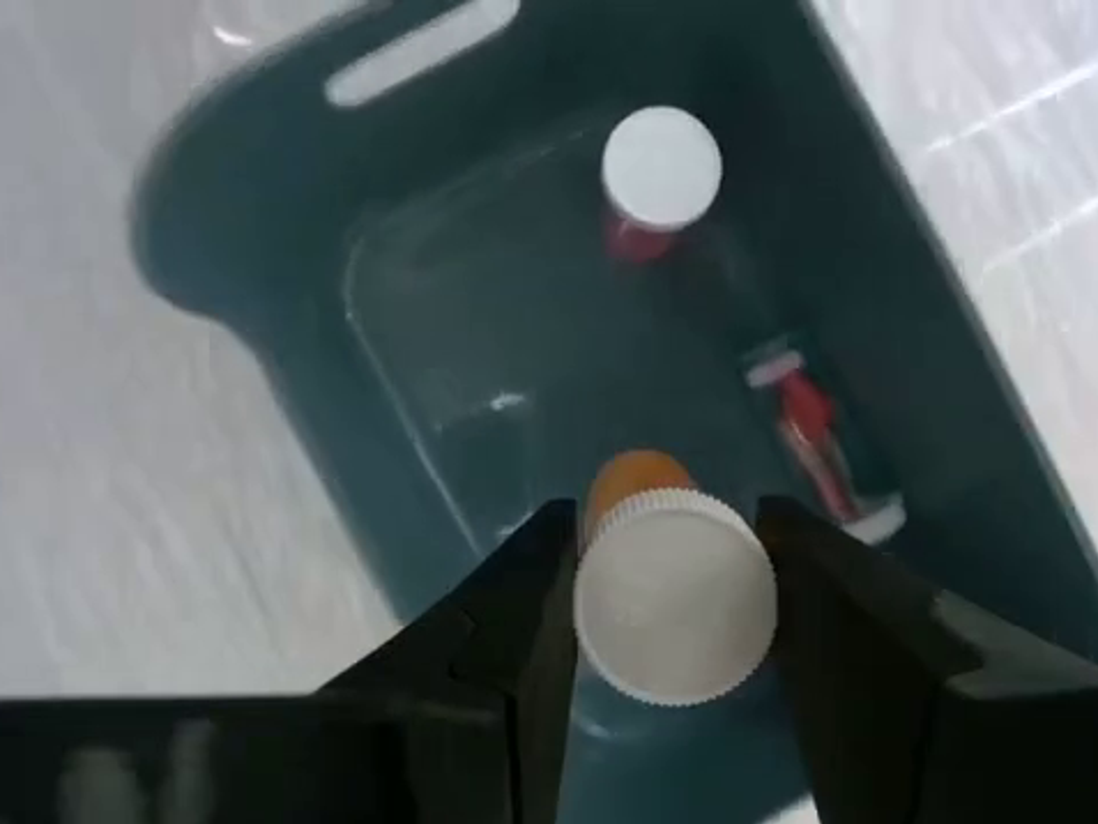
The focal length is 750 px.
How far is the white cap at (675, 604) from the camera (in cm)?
9.4
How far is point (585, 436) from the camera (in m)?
0.226
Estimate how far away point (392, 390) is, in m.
0.221
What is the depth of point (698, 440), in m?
0.226
